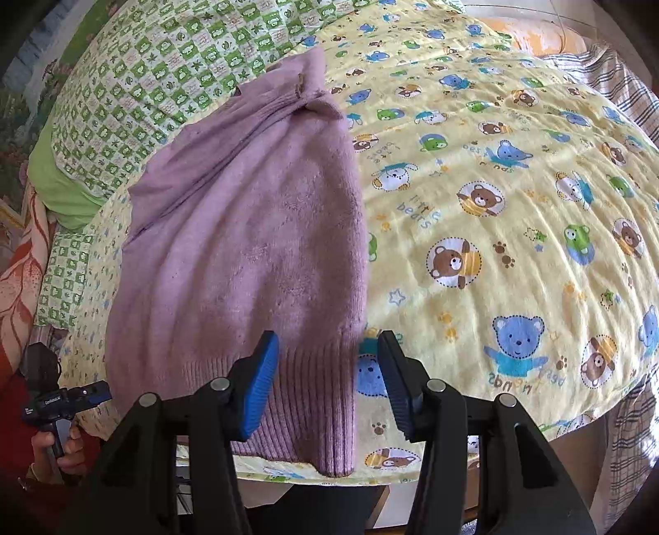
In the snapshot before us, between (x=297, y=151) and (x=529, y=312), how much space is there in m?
0.241

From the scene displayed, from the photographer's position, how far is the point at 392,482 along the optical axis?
11.1 centimetres

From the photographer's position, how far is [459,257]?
125 millimetres

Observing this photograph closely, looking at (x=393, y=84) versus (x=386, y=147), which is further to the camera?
(x=393, y=84)

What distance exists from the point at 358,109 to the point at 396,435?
0.990 ft

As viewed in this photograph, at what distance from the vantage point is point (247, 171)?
27.0cm

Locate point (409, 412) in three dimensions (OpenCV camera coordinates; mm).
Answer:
(26, 45, 69)

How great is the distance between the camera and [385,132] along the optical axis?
8.21 inches

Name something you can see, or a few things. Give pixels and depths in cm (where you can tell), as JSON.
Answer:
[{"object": "yellow bear-print quilt", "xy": [515, 206], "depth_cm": 12.0}, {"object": "sweater", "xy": [247, 247], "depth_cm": 19.9}, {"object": "green checked pillow", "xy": [144, 82]}, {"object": "plaid sheet", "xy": [630, 412]}]

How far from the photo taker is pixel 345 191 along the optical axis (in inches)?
6.96

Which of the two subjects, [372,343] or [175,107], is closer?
[372,343]

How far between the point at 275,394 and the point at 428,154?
0.196 m

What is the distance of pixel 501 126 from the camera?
0.504 feet

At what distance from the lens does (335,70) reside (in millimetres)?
304

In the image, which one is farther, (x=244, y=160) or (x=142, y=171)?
(x=142, y=171)

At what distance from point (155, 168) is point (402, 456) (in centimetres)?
59.9

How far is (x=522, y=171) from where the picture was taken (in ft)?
0.413

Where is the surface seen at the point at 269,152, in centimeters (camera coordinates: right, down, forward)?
(-6.7, -14.0, 27.0)
